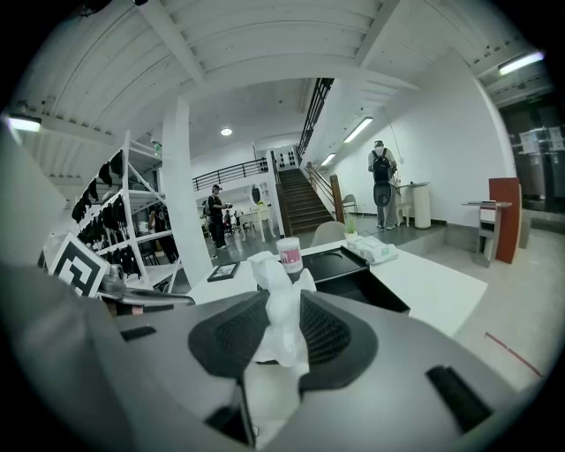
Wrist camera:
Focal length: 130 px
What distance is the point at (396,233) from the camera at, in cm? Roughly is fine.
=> approx. 196 cm
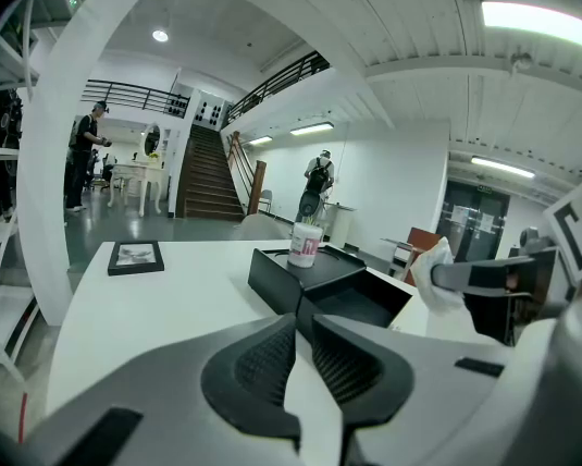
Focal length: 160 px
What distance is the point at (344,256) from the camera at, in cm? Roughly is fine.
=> approx. 42 cm
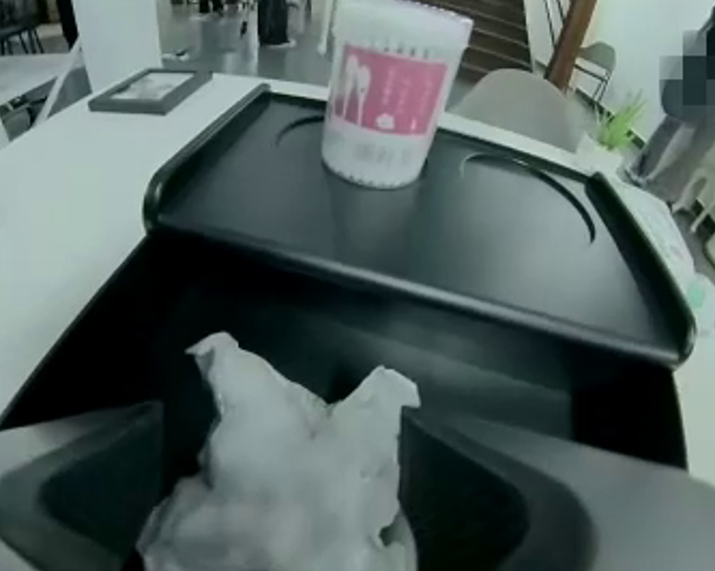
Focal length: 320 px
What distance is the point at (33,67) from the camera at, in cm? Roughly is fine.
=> approx. 73 cm
